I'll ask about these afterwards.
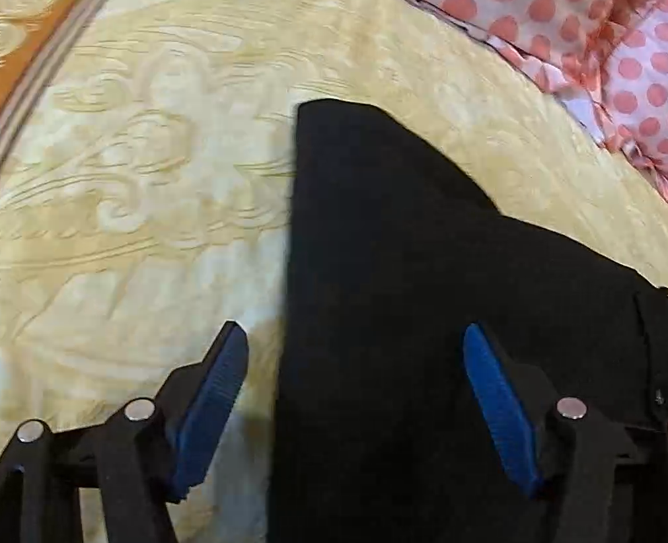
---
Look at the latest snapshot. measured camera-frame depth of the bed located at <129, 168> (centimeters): 13
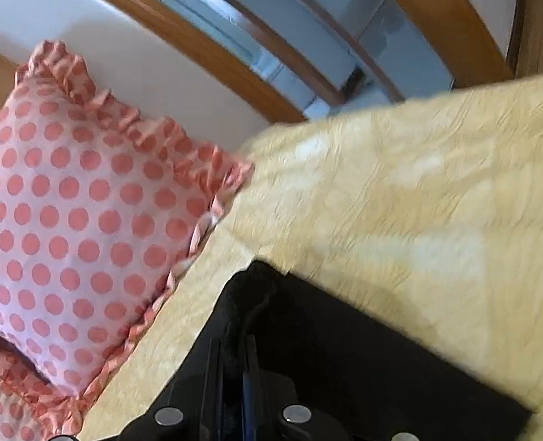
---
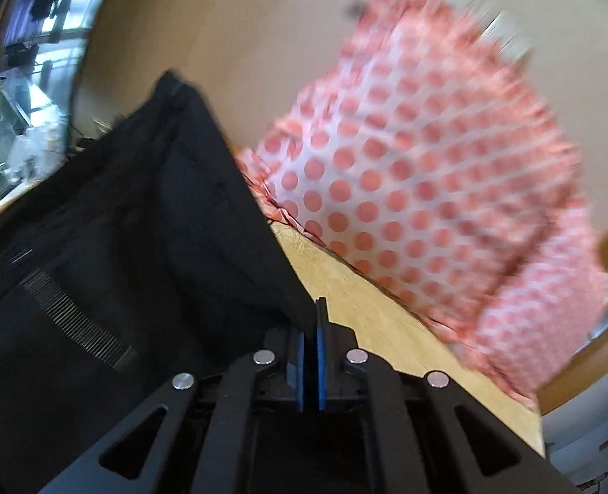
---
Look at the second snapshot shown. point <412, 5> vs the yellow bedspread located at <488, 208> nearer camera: yellow bedspread located at <488, 208>
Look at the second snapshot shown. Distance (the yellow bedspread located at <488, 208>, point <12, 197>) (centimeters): 48
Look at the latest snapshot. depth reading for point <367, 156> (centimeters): 30
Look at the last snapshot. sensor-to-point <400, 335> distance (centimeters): 33
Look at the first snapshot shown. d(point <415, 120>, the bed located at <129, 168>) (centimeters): 14
